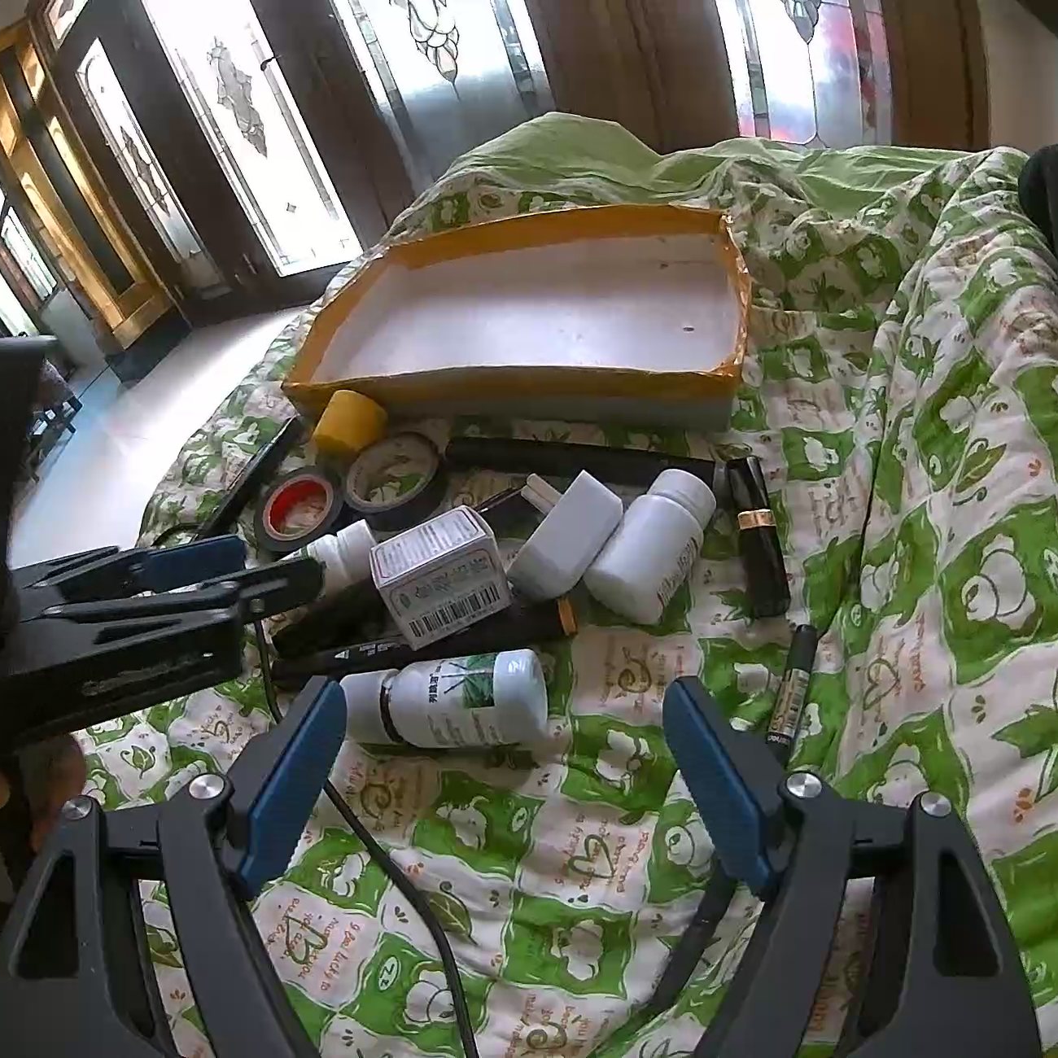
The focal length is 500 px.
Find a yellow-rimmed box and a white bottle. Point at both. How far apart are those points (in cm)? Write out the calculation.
Yellow-rimmed box: at (605, 313), depth ≈ 30.9 cm
White bottle: at (654, 545), depth ≈ 18.7 cm
Offset in the image plane ≈ 15.8 cm
Depth offset = 30.9 - 18.7 = 12.2 cm
Distance = sqrt(offset in the image plane^2 + depth offset^2) = sqrt(15.8^2 + 12.2^2) = 20.0 cm
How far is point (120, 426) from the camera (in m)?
1.834
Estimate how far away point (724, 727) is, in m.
0.087
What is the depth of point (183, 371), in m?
1.892
